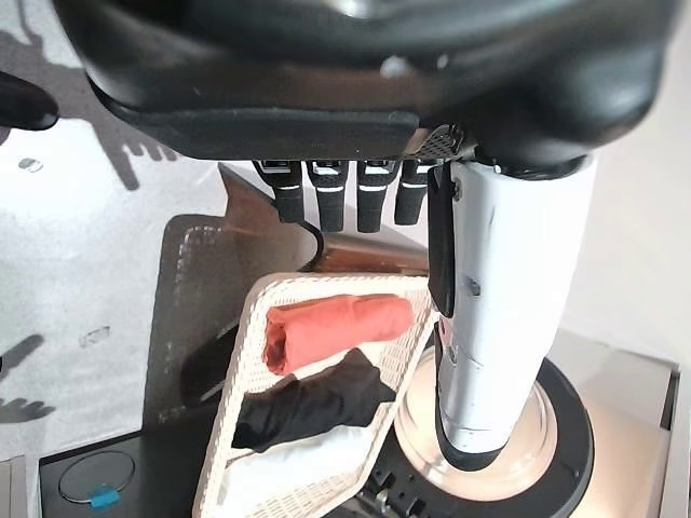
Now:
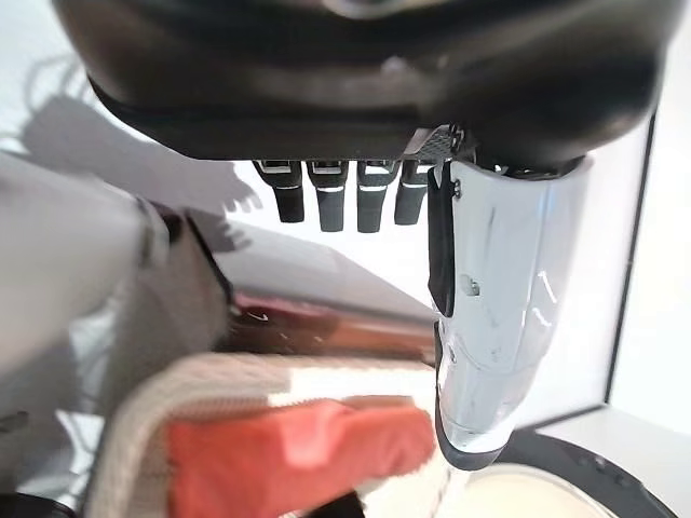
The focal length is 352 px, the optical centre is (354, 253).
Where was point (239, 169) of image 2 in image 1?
hidden
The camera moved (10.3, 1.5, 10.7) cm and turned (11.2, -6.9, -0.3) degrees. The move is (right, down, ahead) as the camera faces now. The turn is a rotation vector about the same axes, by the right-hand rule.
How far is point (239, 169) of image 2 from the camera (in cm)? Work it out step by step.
Match in image 1: hidden, so can't triangulate
Depth by eye ~ 60.7 cm
